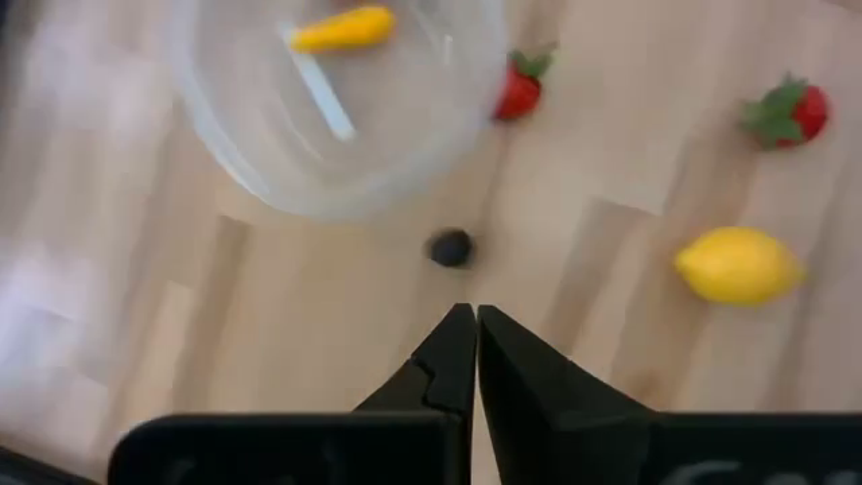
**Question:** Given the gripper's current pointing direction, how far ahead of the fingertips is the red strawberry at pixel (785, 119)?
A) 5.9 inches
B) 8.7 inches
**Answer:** A

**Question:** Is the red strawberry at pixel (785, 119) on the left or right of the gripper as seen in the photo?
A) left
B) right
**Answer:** B

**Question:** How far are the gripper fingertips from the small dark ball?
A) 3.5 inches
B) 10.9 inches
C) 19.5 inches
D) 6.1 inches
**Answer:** D

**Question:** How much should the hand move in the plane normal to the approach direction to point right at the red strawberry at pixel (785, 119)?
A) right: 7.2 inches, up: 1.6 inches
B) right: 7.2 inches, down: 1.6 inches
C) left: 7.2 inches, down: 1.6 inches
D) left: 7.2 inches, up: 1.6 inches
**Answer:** A

